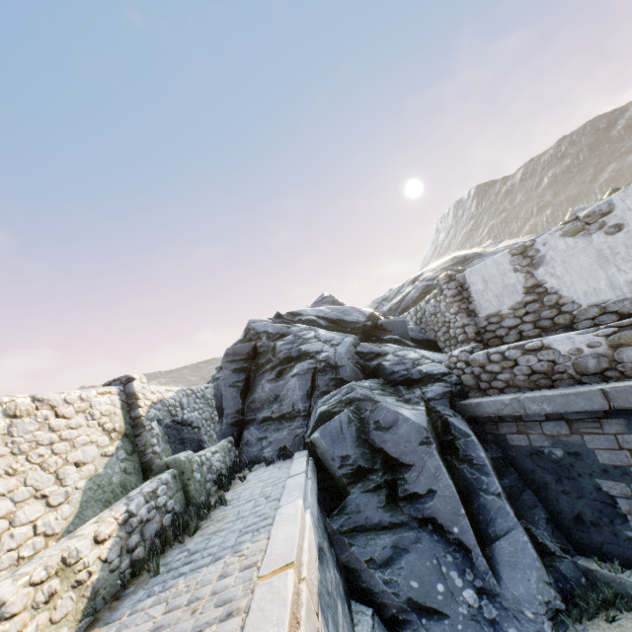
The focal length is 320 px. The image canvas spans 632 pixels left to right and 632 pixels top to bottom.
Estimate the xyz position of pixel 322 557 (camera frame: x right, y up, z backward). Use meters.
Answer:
(0.09, -3.54, -4.63)

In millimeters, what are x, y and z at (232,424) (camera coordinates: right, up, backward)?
(-2839, -3679, -10750)

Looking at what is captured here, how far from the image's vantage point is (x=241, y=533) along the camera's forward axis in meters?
4.50

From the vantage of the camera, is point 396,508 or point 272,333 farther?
point 272,333

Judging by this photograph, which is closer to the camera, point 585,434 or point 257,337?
point 585,434

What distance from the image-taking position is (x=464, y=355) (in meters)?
7.70

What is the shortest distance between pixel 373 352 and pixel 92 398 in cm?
698

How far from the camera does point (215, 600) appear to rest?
3.08 meters

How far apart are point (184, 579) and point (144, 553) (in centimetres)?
143

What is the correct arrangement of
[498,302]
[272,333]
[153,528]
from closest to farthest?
[153,528], [498,302], [272,333]

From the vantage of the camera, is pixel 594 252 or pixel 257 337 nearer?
pixel 594 252

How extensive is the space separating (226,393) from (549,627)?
929 cm

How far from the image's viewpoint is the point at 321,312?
12.0 m

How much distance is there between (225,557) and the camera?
3.94 meters

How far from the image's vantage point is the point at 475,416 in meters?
7.39

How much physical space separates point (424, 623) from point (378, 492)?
203 cm

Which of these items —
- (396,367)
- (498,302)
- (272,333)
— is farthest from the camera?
(272,333)

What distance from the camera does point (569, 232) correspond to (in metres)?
6.19

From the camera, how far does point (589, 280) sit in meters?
6.08

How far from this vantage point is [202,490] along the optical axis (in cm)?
680

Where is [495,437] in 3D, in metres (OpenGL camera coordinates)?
(4.08, -2.78, -7.20)

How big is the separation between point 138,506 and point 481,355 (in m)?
7.35

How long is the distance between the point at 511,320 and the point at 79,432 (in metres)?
9.13
